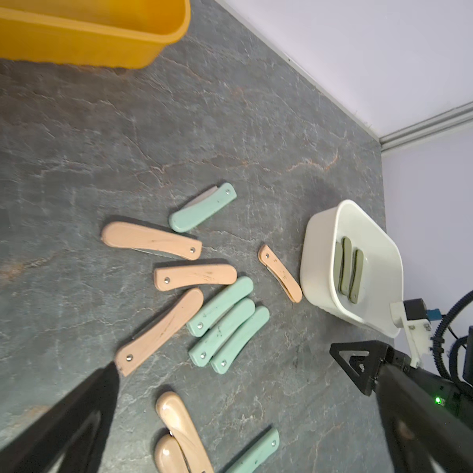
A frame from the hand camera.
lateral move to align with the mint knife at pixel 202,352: left 4 cm
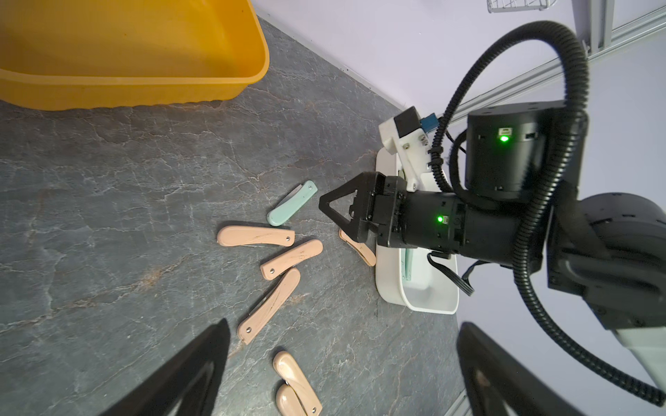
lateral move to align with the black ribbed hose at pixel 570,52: right 12 cm
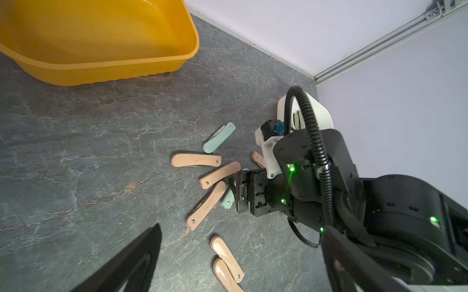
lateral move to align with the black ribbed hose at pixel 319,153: right 7 cm
